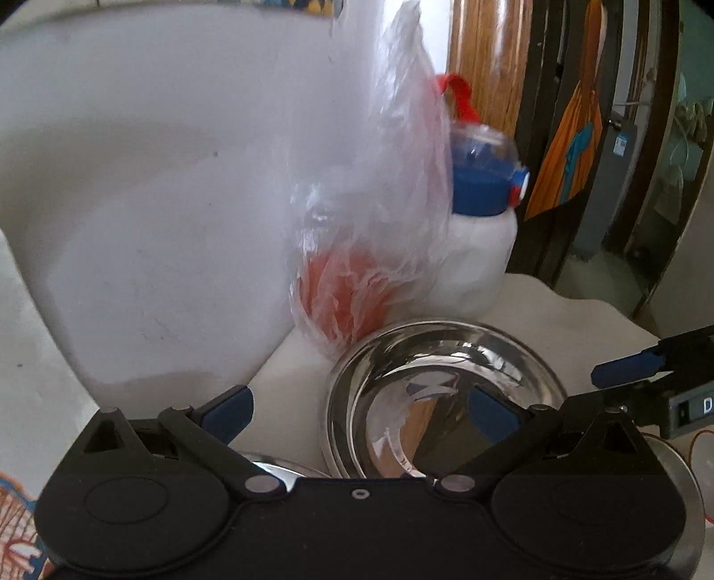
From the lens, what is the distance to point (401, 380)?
0.21m

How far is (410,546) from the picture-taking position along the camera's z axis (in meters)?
0.04

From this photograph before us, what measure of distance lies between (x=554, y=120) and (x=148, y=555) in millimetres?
744

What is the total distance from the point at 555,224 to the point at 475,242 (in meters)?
0.83

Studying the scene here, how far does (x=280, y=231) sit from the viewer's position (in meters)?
0.22

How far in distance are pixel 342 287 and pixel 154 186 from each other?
0.13 metres

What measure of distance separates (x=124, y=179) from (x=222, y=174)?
61mm

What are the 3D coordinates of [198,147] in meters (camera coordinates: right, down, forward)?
(-0.080, -0.079, 0.137)

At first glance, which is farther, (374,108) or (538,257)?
(538,257)

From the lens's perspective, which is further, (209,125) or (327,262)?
(327,262)

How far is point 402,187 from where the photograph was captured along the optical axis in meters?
0.17

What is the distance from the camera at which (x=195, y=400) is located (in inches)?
7.63

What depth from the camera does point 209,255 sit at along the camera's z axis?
0.17 meters

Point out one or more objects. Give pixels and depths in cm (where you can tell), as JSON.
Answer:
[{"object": "shiny steel bowl", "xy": [442, 397]}, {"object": "white bottle", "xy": [478, 250], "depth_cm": 23.5}, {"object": "clear plastic bag", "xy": [366, 250]}, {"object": "white bench", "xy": [576, 321], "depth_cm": 29.3}]

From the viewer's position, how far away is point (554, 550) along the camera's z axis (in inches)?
1.42

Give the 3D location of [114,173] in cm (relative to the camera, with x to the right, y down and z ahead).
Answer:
(-10.1, -5.5, 10.1)

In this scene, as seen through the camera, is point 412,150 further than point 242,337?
No

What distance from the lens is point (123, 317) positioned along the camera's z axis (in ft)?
0.42
